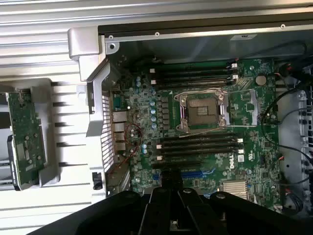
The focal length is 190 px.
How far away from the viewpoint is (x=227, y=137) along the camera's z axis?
1.177 feet

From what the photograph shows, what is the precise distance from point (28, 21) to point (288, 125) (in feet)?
1.758

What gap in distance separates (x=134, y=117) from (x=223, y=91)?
0.563 ft

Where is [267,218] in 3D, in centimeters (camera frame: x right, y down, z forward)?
(4.8, 4.2, 8.2)

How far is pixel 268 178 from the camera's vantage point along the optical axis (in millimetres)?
361

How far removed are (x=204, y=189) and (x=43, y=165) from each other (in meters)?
0.303

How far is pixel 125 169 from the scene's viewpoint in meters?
0.320

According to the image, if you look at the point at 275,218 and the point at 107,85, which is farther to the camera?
the point at 107,85

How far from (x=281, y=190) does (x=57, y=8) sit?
0.552 metres

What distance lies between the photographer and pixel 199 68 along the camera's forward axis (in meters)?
0.356

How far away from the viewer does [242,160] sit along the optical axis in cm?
36.1

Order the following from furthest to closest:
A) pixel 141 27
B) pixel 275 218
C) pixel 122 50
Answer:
pixel 122 50
pixel 141 27
pixel 275 218

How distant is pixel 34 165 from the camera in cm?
32.9

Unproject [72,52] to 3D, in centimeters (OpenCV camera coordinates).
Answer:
(-9.1, -7.4, 20.9)

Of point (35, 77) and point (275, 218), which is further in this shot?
point (35, 77)

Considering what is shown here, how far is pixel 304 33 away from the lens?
226 mm

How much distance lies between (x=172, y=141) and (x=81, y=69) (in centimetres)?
20.7

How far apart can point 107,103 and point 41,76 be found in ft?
0.573

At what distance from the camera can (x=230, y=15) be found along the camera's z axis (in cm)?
36.5

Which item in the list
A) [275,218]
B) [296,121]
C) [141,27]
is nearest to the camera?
[275,218]

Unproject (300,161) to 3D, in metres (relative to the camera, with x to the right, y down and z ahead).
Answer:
(0.272, 0.079, 0.358)

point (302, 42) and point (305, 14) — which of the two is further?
point (302, 42)

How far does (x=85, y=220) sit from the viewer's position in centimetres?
7.9
